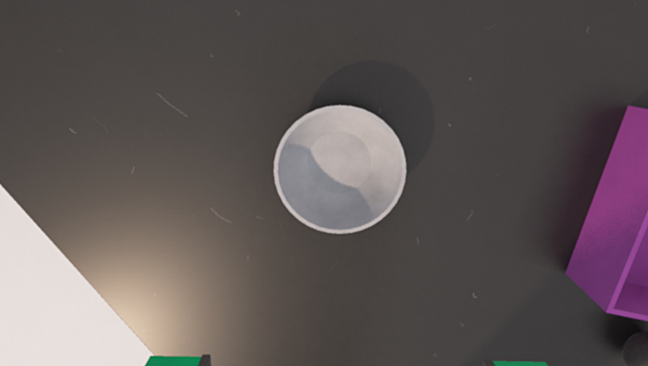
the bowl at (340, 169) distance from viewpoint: 0.402 m
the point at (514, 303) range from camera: 0.436 m
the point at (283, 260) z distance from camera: 0.429 m
